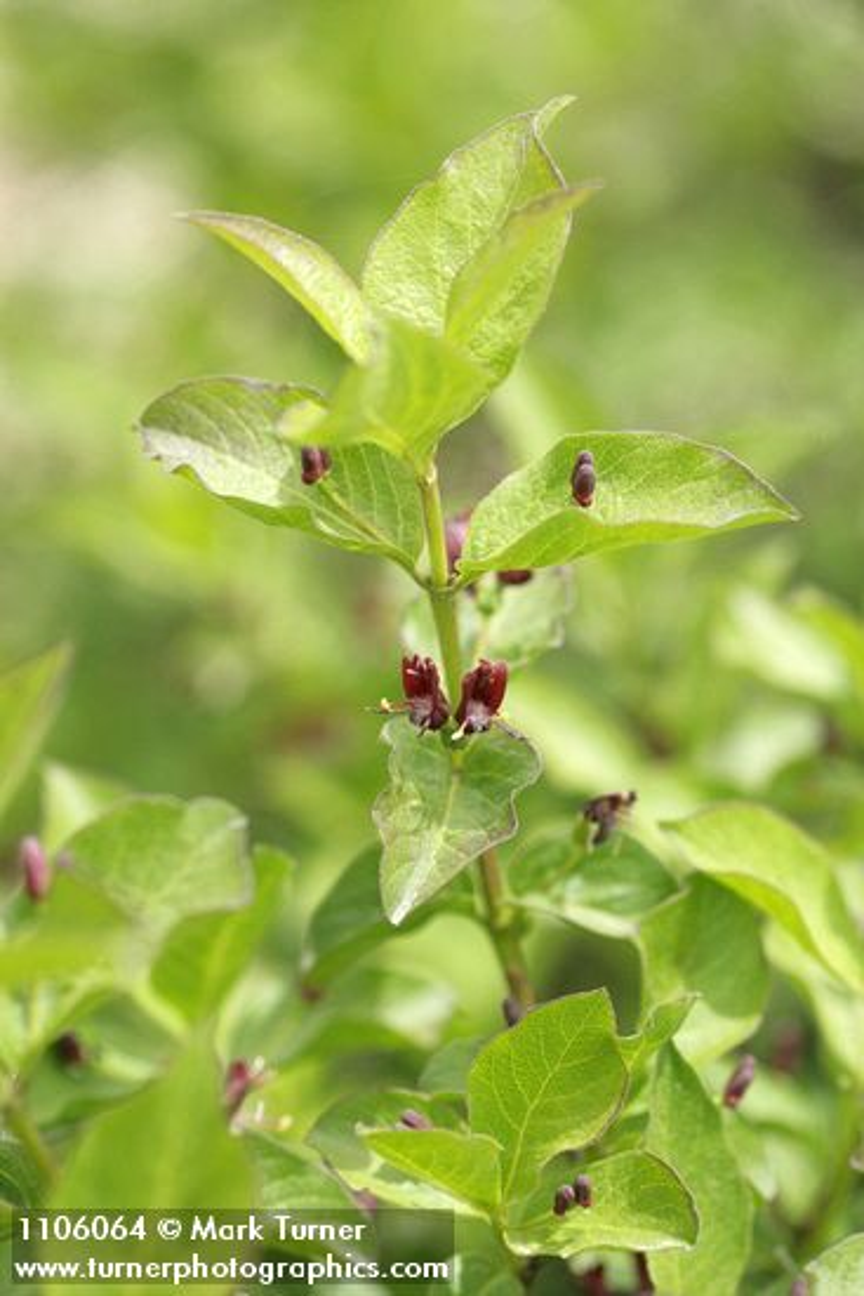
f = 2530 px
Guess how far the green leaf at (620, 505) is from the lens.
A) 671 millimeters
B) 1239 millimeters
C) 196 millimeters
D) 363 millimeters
D
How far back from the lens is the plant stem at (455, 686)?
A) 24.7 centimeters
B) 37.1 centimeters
B
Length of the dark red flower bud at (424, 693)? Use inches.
0.4 inches.
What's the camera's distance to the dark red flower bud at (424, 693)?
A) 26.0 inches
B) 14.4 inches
B
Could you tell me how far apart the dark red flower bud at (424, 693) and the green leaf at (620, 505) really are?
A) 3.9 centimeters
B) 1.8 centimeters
A
